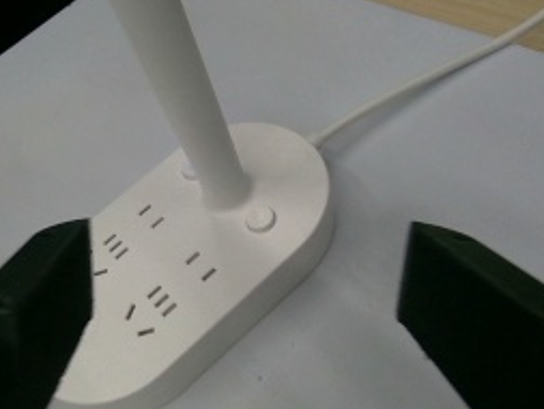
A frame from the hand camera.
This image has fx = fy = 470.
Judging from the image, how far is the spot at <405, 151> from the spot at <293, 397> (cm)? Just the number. 14.7
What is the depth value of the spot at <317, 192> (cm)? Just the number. 23.0
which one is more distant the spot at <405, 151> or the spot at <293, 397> spot at <405, 151>
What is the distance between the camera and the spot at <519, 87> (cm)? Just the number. 28.5
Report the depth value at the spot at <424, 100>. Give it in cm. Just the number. 29.4
